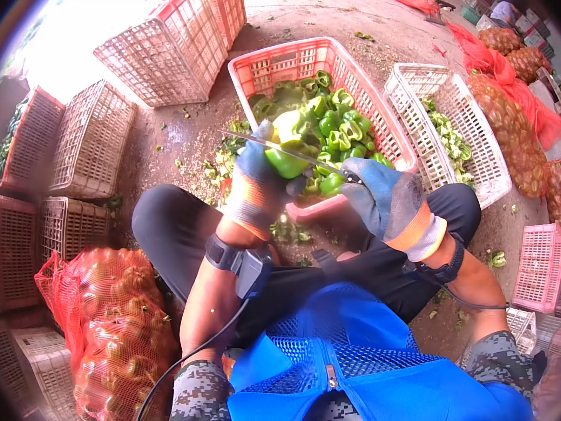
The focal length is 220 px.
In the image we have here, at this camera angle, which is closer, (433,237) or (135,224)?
(433,237)

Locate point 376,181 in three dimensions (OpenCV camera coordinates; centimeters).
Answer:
(10.4, -3.3, 21.8)

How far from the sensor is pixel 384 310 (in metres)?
0.349

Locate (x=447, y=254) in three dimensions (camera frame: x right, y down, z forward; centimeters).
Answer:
(21.9, 5.5, 21.8)

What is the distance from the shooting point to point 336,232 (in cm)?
72.1

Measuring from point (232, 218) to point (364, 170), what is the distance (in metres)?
0.157

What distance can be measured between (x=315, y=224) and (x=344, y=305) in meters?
0.394

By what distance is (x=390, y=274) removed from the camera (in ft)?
1.201

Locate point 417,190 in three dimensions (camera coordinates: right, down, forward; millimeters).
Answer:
(161, -26, 218)

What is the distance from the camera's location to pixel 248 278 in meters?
0.241

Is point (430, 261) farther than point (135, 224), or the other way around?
point (135, 224)

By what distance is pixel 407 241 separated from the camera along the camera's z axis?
0.736 ft

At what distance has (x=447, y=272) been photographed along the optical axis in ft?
0.714

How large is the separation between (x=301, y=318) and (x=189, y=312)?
0.196 m

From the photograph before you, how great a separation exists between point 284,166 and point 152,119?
913 millimetres

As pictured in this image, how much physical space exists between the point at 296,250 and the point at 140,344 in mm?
585

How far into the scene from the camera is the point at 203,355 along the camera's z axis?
24.0cm

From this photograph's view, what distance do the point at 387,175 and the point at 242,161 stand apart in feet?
0.545

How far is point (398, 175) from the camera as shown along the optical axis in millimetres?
224

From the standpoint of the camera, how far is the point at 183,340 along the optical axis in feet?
0.899
